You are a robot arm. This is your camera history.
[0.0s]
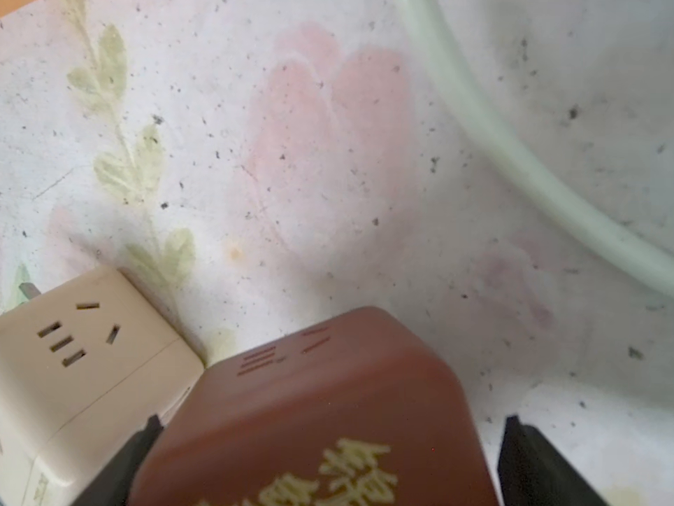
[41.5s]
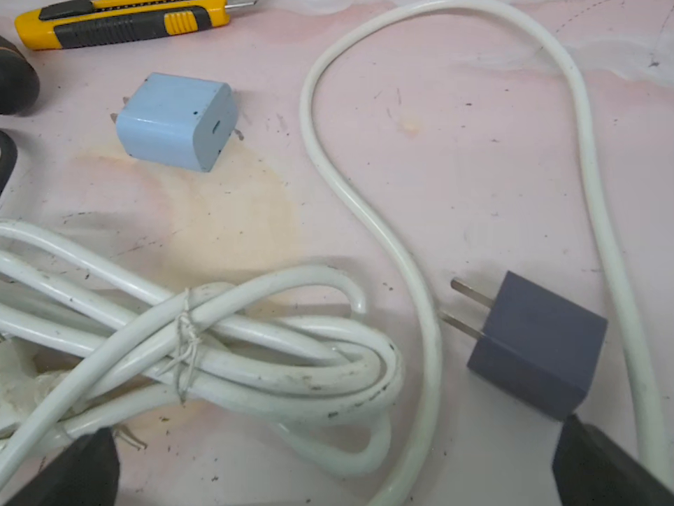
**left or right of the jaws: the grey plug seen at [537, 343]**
right

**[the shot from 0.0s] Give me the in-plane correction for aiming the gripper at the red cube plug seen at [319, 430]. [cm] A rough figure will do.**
left 0 cm / up 3 cm

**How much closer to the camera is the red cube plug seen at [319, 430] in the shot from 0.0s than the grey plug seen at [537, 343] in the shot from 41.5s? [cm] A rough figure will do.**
8 cm

